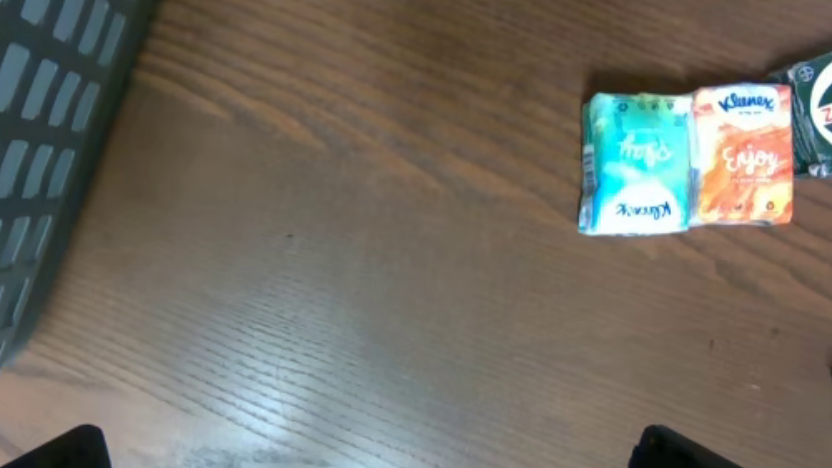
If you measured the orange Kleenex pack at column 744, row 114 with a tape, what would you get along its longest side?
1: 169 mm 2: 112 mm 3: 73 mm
3: 73 mm
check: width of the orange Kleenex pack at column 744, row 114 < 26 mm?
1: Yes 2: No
2: No
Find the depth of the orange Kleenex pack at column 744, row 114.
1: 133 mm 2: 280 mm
2: 280 mm
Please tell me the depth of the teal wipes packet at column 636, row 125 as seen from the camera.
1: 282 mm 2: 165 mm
1: 282 mm
